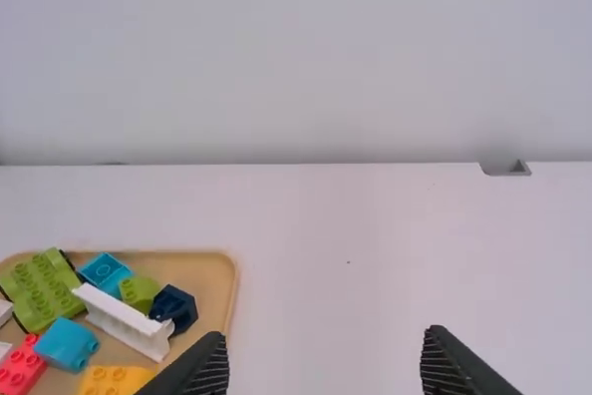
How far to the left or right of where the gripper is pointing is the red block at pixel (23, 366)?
0.259 metres left
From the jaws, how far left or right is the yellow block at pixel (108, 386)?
0.175 metres left
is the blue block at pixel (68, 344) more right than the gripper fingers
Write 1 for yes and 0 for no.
0
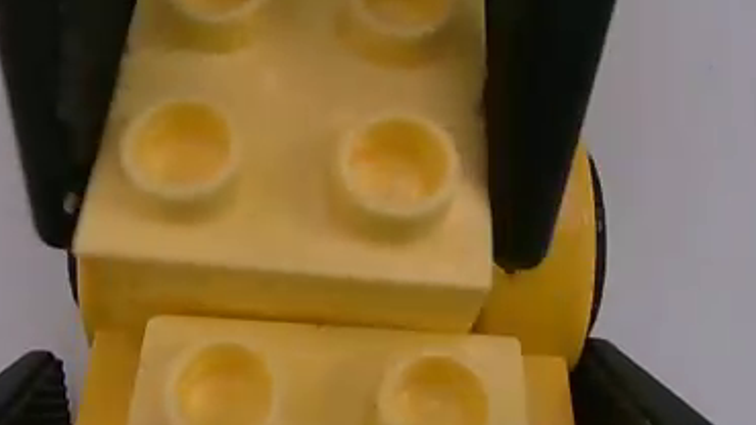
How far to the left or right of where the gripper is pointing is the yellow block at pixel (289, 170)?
0.002 metres left
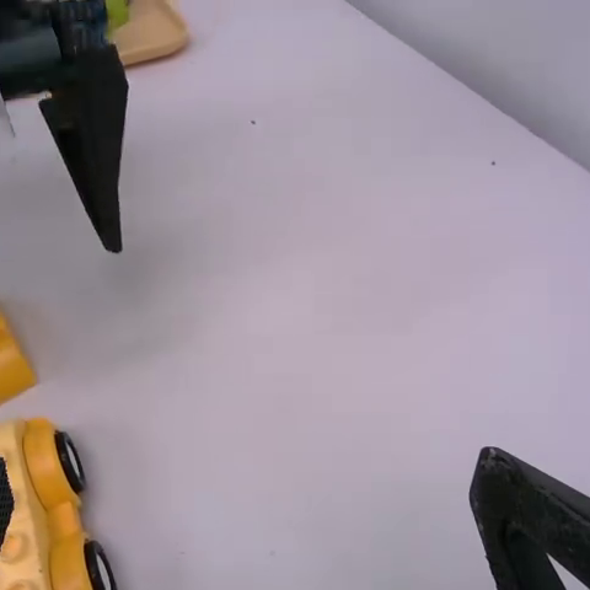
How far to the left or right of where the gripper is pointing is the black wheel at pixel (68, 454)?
0.069 metres left
